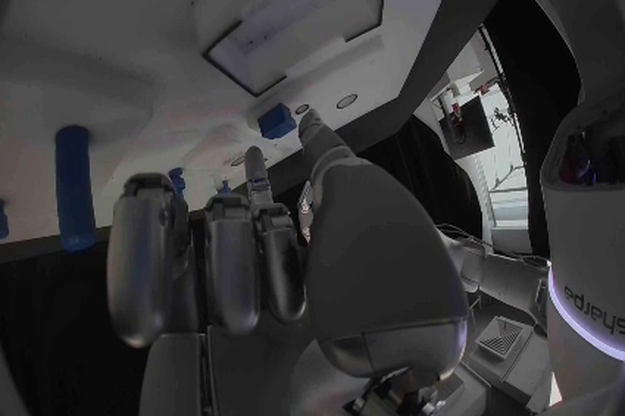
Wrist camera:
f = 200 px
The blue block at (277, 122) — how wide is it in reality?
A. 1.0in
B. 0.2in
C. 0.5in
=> A
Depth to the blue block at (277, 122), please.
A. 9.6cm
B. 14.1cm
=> B
